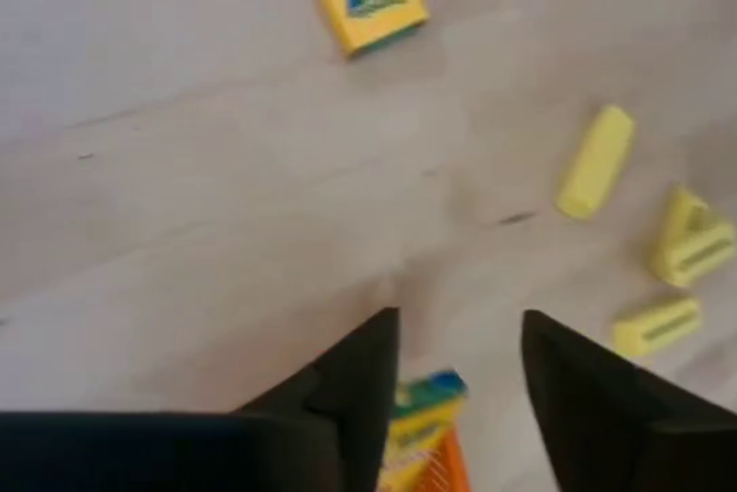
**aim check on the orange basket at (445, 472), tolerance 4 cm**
nope

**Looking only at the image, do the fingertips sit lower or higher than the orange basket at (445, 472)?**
higher

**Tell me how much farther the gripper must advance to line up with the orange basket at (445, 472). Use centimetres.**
approximately 4.1 cm

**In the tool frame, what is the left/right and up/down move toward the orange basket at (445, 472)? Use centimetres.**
0.1 cm right; 9.1 cm down

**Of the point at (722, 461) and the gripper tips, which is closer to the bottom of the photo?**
the point at (722, 461)

